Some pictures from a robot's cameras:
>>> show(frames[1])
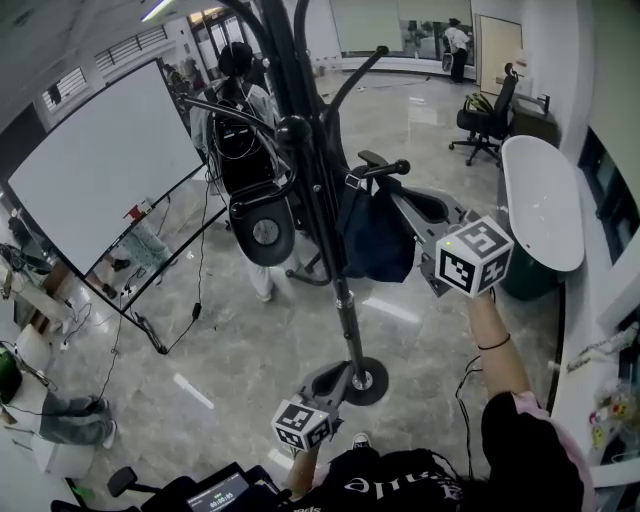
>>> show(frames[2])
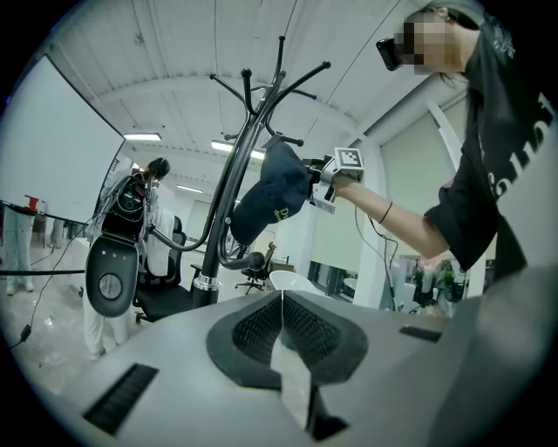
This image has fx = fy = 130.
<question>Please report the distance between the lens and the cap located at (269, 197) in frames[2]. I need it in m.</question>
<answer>Approx. 0.244 m</answer>
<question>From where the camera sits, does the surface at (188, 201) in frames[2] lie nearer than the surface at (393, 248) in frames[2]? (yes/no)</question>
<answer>No</answer>
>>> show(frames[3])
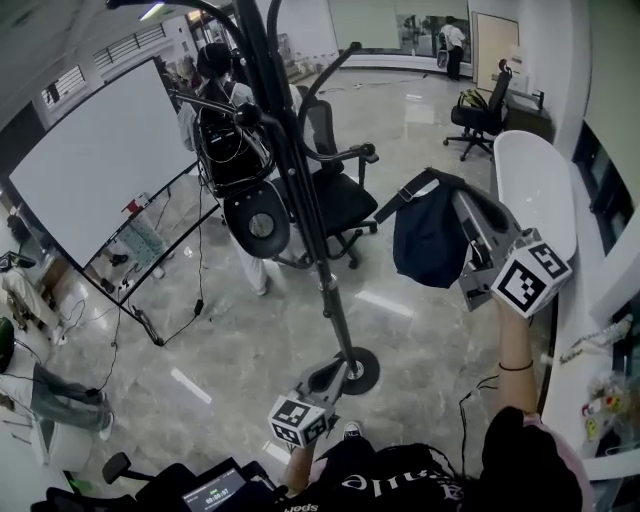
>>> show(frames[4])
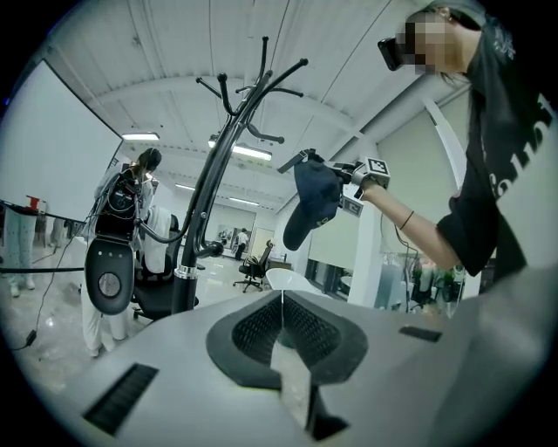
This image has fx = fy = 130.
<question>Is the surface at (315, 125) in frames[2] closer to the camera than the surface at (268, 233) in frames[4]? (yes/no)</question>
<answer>Yes</answer>
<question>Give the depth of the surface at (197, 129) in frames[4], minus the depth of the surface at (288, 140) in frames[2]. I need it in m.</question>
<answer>1.788 m</answer>
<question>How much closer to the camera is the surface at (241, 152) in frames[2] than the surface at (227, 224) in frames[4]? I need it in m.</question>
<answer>4.320 m</answer>
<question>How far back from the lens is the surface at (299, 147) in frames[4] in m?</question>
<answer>Approx. 2.369 m</answer>
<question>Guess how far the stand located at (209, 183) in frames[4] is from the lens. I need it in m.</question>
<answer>Approx. 0.258 m</answer>
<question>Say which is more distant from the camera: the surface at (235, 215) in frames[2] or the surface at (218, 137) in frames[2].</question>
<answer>The surface at (218, 137) in frames[2]</answer>
